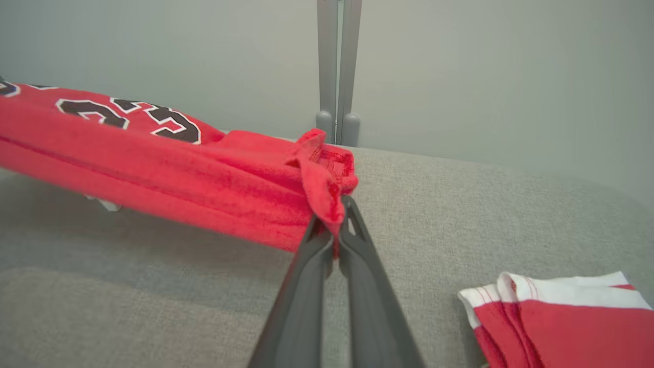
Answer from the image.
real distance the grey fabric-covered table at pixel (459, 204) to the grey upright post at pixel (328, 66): 38.8 centimetres
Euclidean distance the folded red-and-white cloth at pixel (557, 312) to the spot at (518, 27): 46.1 centimetres
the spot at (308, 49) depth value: 50.0 centimetres
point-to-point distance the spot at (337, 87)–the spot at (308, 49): 9.9 centimetres
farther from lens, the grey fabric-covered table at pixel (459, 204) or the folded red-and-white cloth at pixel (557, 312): the grey fabric-covered table
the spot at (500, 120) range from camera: 53.7 centimetres
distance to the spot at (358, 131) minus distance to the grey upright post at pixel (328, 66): 10.5 centimetres
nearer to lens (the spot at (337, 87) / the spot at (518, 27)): the spot at (518, 27)
